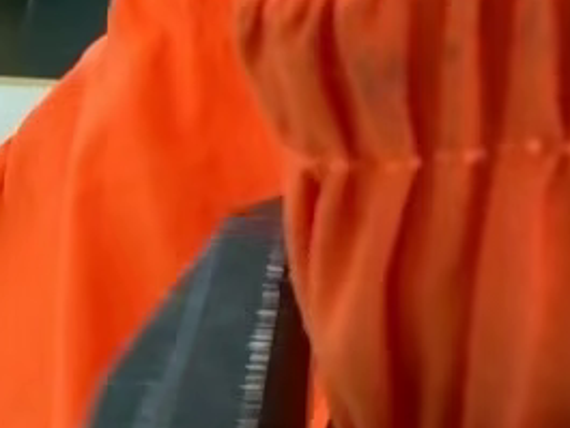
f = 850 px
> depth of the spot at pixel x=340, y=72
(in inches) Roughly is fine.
2 in
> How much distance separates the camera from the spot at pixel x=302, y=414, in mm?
68 mm
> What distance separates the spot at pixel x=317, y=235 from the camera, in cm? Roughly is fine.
6 cm
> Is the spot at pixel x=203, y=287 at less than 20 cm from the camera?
yep
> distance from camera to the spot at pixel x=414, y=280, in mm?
58 mm
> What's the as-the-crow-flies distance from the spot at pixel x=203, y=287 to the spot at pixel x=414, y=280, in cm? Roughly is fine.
2 cm
